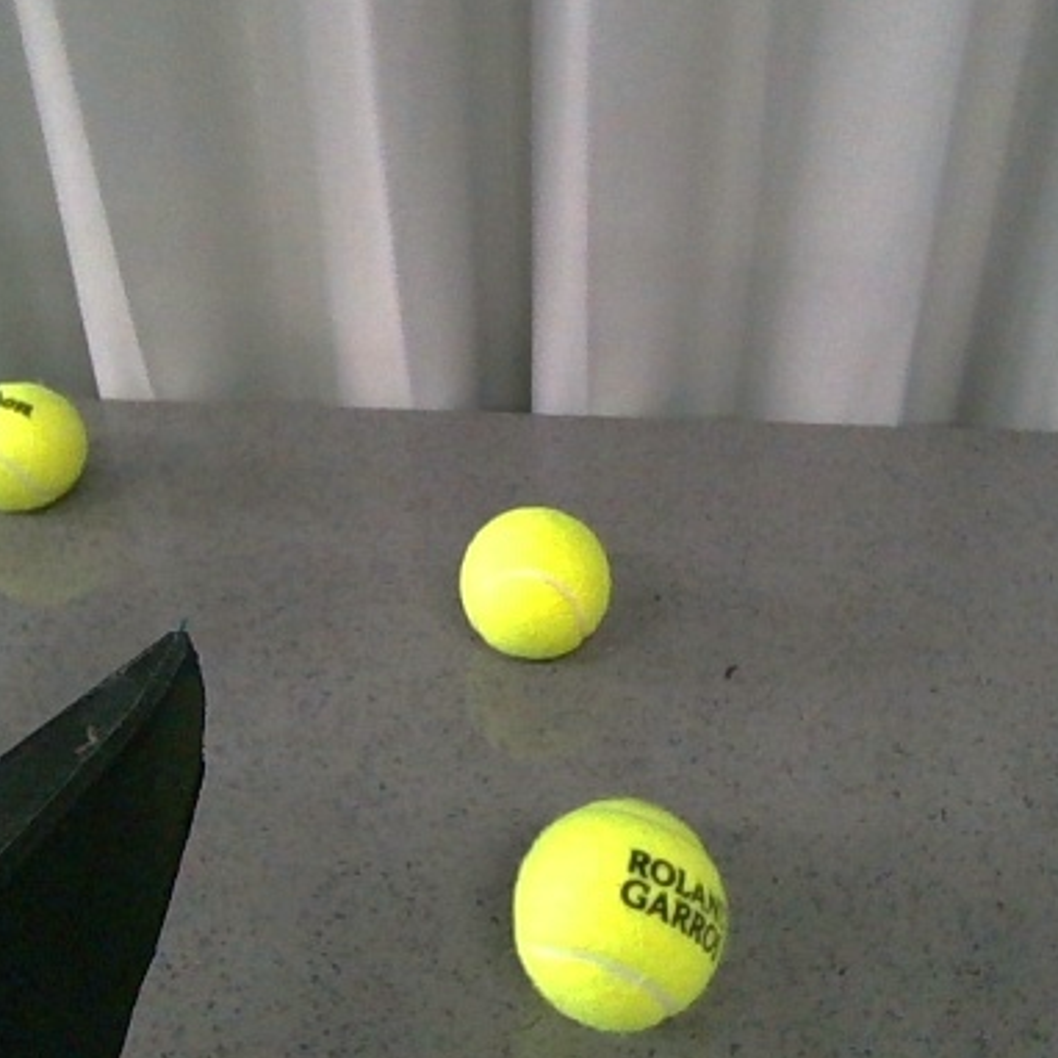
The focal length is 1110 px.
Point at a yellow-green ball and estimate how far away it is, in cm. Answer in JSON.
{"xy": [619, 909], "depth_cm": 32.0}
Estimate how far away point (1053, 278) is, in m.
0.673
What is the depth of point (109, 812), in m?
0.081
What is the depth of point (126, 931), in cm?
8.5
